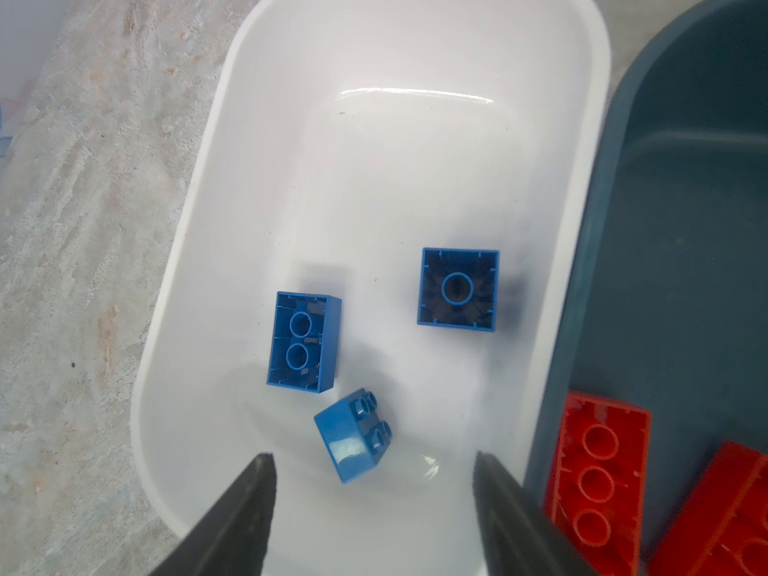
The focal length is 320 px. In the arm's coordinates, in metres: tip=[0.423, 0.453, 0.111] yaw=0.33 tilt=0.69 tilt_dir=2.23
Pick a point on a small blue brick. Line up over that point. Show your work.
Small blue brick: at (354, 435)
Going straight down, the gripper lands at: (412, 416)
Error right in the picture ≈ -0.023 m
Error up in the picture ≈ -0.004 m
Picture right, in the arm's axes = (cos(yaw), sin(yaw)) = (cos(0.33), sin(0.33)) = (0.946, 0.324)
Picture up, in the arm's axes = (-sin(yaw), cos(yaw)) = (-0.324, 0.946)
Move = error right × picture right + error up × picture up = -0.023 × (0.946, 0.324) + (-0.004) × (-0.324, 0.946) = (-0.020, -0.011) m
Target = tip + move = (0.423, 0.453) + (-0.020, -0.011) = (0.403, 0.442) m
Distance to move = √((-0.020)² + (-0.011)²) = 0.023 m
Lined up already (within 0.02 m)? 0.023 ≥ 0.02, so no
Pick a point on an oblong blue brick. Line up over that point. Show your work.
Oblong blue brick: at (304, 347)
Going straight down, the gripper lands at: (412, 416)
Error right in the picture ≈ -0.057 m
Error up in the picture ≈ 0.034 m
Picture right, in the arm's axes = (cos(yaw), sin(yaw)) = (cos(0.33), sin(0.33)) = (0.946, 0.324)
Picture up, in the arm's axes = (-sin(yaw), cos(yaw)) = (-0.324, 0.946)
Move = error right × picture right + error up × picture up = -0.057 × (0.946, 0.324) + 0.034 × (-0.324, 0.946) = (-0.065, 0.014) m
Target = tip + move = (0.423, 0.453) + (-0.065, 0.014) = (0.358, 0.467) m
Distance to move = √((-0.065)² + 0.014²) = 0.066 m
Lined up already (within 0.02 m)? 0.066 ≥ 0.02, so no
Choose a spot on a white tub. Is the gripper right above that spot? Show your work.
White tub: at (412, 174)
Going straight down, the gripper lands at: (412, 416)
Error right in the picture ≈ 0.004 m
Error up in the picture ≈ 0.128 m
Picture right, in the arm's axes = (cos(yaw), sin(yaw)) = (cos(0.33), sin(0.33)) = (0.946, 0.324)
Picture up, in the arm's axes = (-sin(yaw), cos(yaw)) = (-0.324, 0.946)
Move = error right × picture right + error up × picture up = 0.004 × (0.946, 0.324) + 0.128 × (-0.324, 0.946) = (-0.038, 0.122) m
Target = tip + move = (0.423, 0.453) + (-0.038, 0.122) = (0.385, 0.575) m
Distance to move = √((-0.038)² + 0.122²) = 0.128 m
Lined up (within 0.02 m)? 0.128 ≥ 0.02, so no
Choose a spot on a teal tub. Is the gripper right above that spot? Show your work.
Teal tub: at (736, 224)
Going straight down, the gripper lands at: (412, 416)
Error right in the picture ≈ 0.151 m
Error up in the picture ≈ 0.085 m
Picture right, in the arm's axes = (cos(yaw), sin(yaw)) = (cos(0.33), sin(0.33)) = (0.946, 0.324)
Picture up, in the arm's axes = (-sin(yaw), cos(yaw)) = (-0.324, 0.946)
Move = error right × picture right + error up × picture up = 0.151 × (0.946, 0.324) + 0.085 × (-0.324, 0.946) = (0.115, 0.129) m
Target = tip + move = (0.423, 0.453) + (0.115, 0.129) = (0.538, 0.582) m
Distance to move = √(0.115² + 0.129²) = 0.173 m
Lined up (within 0.02 m)? 0.173 ≥ 0.02, so no
